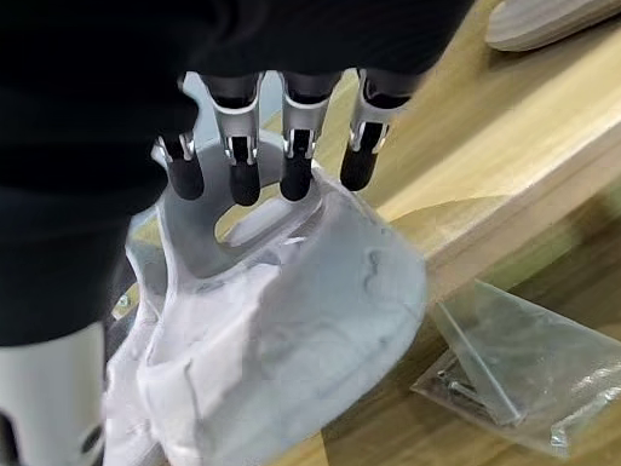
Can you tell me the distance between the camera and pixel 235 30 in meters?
0.06

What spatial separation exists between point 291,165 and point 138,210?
106 mm

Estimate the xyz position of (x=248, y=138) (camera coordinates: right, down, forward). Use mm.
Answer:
(-23, -35, 144)

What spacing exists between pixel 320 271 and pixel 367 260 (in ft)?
0.05

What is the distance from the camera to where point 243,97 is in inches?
4.98

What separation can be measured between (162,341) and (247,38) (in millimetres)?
111

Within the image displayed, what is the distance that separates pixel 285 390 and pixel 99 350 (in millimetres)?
63

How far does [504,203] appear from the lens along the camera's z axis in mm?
153

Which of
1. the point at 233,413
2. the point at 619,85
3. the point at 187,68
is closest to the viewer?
the point at 187,68

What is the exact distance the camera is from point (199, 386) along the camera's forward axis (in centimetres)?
11.6

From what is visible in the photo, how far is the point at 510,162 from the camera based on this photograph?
0.17 metres

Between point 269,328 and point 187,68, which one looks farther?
point 269,328

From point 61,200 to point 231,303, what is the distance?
0.298 ft

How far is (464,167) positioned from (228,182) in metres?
0.12

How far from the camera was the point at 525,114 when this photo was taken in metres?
0.21

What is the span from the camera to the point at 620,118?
152 mm

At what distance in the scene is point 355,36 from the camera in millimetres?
74

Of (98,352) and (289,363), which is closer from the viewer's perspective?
(98,352)

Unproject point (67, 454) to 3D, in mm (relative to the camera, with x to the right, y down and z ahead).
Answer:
(-50, 46, 71)

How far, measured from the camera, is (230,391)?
11.5 cm

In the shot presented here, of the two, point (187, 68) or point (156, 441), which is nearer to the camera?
point (187, 68)

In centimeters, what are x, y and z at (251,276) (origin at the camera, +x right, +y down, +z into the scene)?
(-2.2, 1.6, 14.0)

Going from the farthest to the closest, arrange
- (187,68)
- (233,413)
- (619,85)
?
(619,85) → (233,413) → (187,68)
